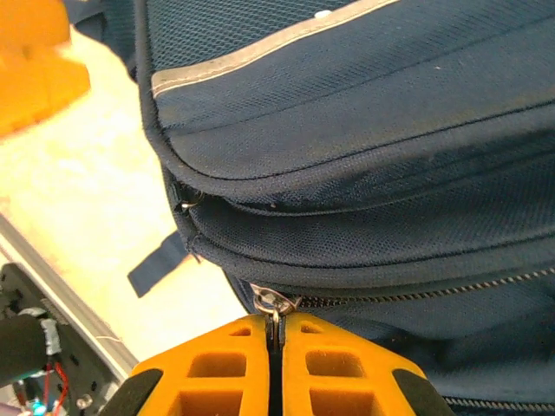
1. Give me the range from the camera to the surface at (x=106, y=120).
322 mm.
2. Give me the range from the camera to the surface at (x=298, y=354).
68 mm.
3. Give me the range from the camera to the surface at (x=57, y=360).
342 mm.
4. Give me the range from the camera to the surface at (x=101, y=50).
320 mm.
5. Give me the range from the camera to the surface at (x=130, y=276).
310 mm.
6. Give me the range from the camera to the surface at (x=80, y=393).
336 mm.
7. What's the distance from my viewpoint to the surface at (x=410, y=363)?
65 mm.
